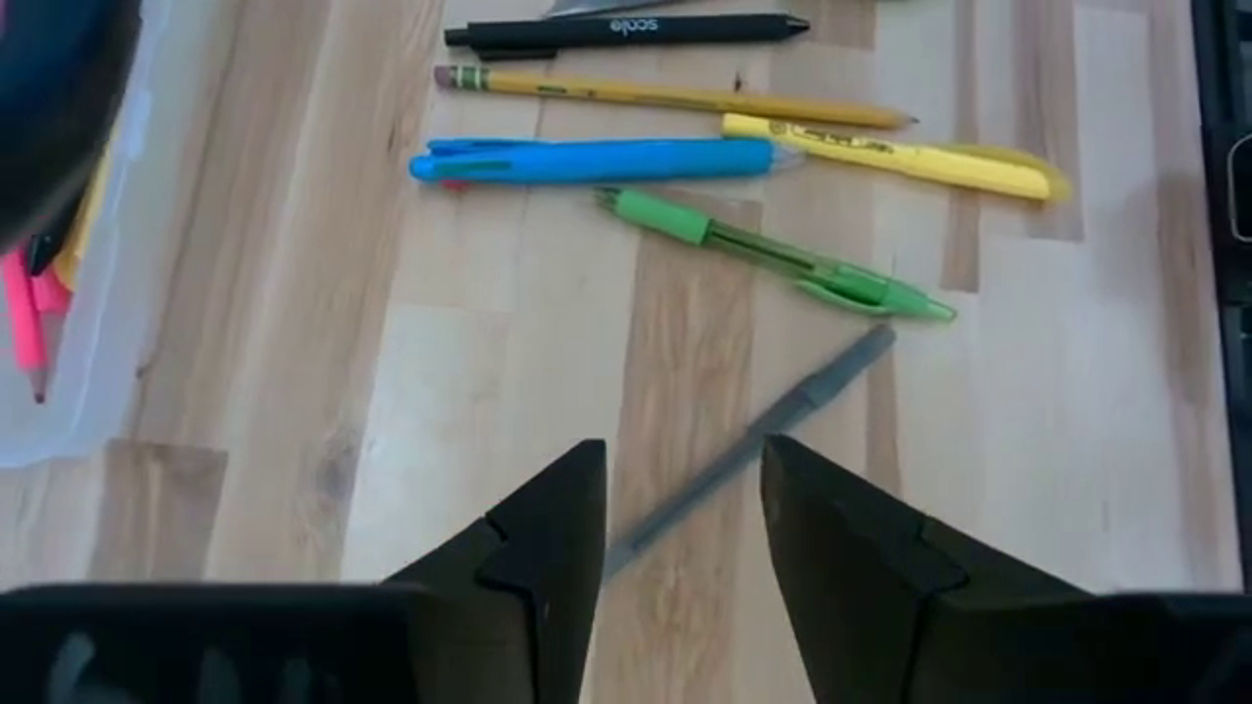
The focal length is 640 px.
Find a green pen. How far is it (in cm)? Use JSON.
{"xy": [832, 280], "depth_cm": 23.5}
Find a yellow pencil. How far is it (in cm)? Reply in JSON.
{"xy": [454, 77], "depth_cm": 24.3}
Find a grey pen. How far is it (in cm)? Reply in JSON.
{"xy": [824, 384], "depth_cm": 23.2}
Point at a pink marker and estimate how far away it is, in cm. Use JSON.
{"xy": [36, 354], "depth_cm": 20.6}
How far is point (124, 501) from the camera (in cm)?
21.0
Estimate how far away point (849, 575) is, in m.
0.07
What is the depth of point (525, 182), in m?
0.23
